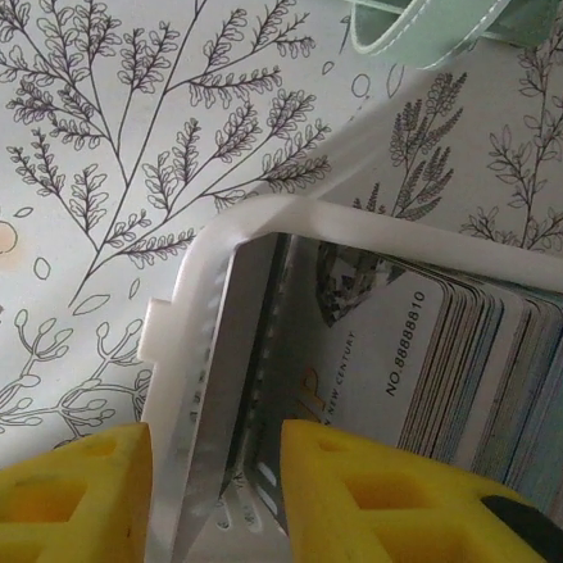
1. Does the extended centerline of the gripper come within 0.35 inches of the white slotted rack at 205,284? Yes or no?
No.
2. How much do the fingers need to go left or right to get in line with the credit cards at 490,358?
Right 2.4 inches.
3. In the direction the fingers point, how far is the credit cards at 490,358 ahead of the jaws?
About 0.7 inches.
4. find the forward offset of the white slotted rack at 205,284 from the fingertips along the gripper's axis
About 0.9 inches.
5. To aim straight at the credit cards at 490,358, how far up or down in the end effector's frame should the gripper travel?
Up 0.2 inches.
